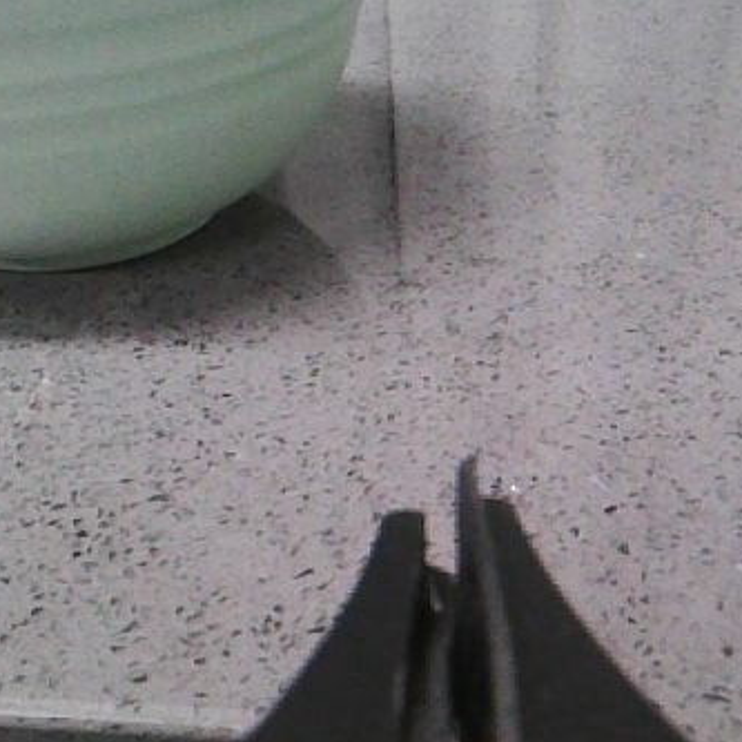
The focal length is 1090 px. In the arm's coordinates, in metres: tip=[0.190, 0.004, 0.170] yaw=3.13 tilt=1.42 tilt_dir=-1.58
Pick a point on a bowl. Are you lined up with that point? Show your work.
Bowl: at (36, 47)
Going straight down, the gripper lands: below the image
Error right in the image ≈ -0.085 m
Error up in the image ≈ 0.137 m
Image right, in the arm's axes = (cos(yaw), sin(yaw)) = (cos(3.13), sin(3.13)) = (-1.000, 0.012)
Image up, in the arm's axes = (-sin(yaw), cos(yaw)) = (-0.012, -1.000)
Move = error right × image right + error up × image up = -0.085 × (-1.000, 0.012) + 0.137 × (-0.012, -1.000) = (0.083, -0.138) m
Target = tip + move = (0.190, 0.004) + (0.083, -0.138) = (0.273, -0.134) m
Length of the move = √(0.083² + (-0.138)²) = 0.161 m
Lined up (within 0.02 m)? 0.161 ≥ 0.02, so no
